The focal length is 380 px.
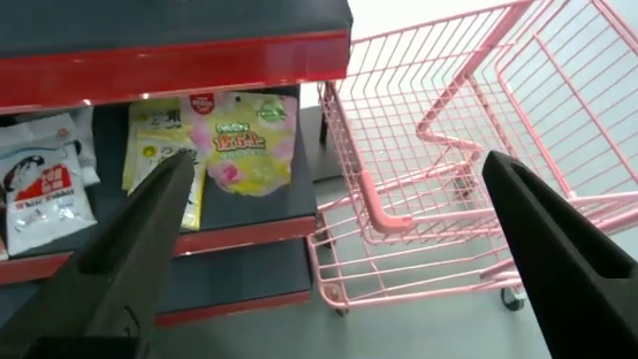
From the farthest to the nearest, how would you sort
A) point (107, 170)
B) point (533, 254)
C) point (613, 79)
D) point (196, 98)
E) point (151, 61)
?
point (613, 79), point (107, 170), point (196, 98), point (151, 61), point (533, 254)

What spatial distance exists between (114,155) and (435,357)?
3.185 feet

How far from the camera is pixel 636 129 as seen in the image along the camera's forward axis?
1548 millimetres

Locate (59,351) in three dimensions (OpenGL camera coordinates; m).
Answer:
(-0.042, -0.028, -0.059)

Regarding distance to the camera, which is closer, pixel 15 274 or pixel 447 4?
pixel 15 274

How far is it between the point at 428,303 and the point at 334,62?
3.267 ft

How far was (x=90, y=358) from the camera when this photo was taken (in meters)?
0.059

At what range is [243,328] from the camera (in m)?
1.055

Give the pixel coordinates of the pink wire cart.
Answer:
[460, 189]

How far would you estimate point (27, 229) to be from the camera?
600 mm

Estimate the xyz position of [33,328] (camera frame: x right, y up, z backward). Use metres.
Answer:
(-0.048, -0.025, -0.062)

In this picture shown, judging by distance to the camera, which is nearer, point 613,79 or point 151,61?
point 151,61

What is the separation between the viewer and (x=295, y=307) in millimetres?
1087

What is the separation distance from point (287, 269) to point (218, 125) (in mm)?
566

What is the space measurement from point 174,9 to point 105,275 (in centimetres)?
26.9

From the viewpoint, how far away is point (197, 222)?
0.639 m

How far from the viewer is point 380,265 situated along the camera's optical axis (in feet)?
3.742

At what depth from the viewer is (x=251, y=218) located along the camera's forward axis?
0.660 meters
